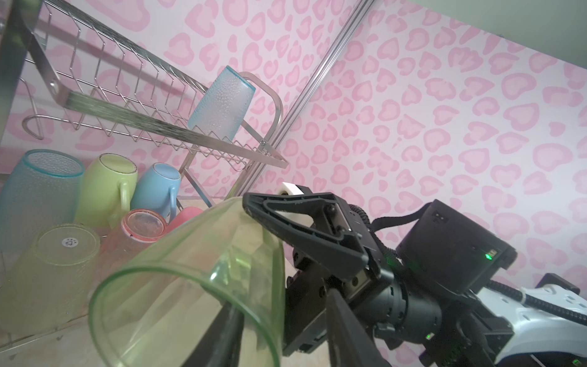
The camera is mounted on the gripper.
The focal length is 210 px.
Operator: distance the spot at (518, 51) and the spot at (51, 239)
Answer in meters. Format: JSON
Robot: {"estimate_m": 1.067}
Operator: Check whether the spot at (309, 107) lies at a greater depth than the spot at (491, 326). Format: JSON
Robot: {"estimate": true}
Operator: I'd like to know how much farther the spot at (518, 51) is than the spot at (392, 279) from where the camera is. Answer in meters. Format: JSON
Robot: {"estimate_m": 0.487}
